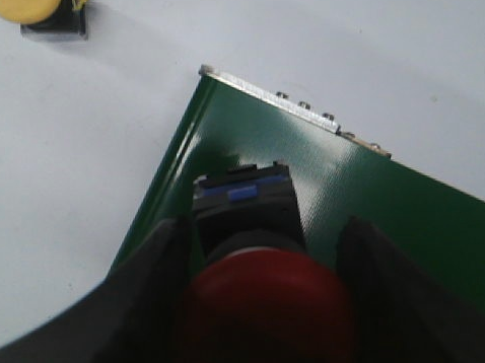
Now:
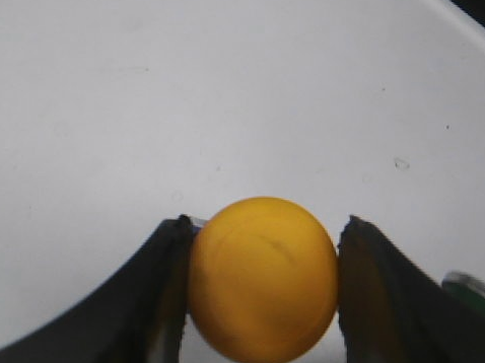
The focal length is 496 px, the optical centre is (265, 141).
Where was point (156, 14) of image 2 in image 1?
out of view
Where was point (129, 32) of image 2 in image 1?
out of view
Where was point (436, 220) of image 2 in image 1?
[233, 22]
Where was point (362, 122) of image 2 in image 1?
out of view
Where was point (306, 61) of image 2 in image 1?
out of view
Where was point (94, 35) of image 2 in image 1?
out of view
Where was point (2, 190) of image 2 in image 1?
out of view
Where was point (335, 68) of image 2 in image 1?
out of view
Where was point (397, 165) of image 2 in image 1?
out of view
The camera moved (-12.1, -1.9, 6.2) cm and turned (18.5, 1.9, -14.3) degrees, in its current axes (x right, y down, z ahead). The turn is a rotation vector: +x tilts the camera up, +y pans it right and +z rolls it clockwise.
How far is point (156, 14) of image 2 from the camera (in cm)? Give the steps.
In image 1: out of view, so can't triangulate
Depth ~ 28.1 cm
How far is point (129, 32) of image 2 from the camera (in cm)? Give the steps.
In image 1: out of view, so can't triangulate
Depth ~ 27.5 cm
